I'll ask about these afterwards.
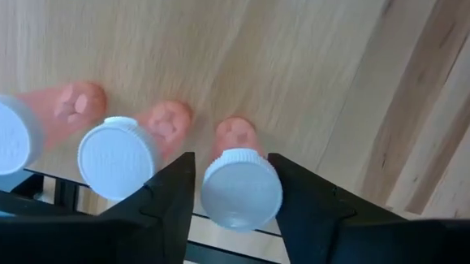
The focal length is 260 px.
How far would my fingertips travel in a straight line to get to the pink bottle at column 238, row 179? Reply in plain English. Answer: From the end effector fingertips to the pink bottle at column 238, row 179 it is 2.7 centimeters.
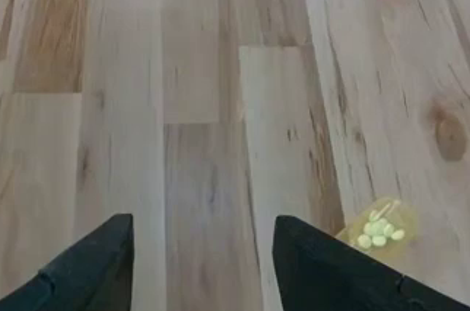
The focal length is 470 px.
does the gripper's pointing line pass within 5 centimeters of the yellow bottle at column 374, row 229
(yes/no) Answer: No
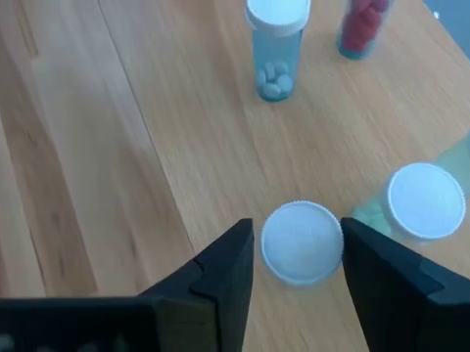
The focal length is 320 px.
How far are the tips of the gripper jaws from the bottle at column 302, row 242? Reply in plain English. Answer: The gap between the jaw tips and the bottle at column 302, row 242 is about 1.5 centimeters.
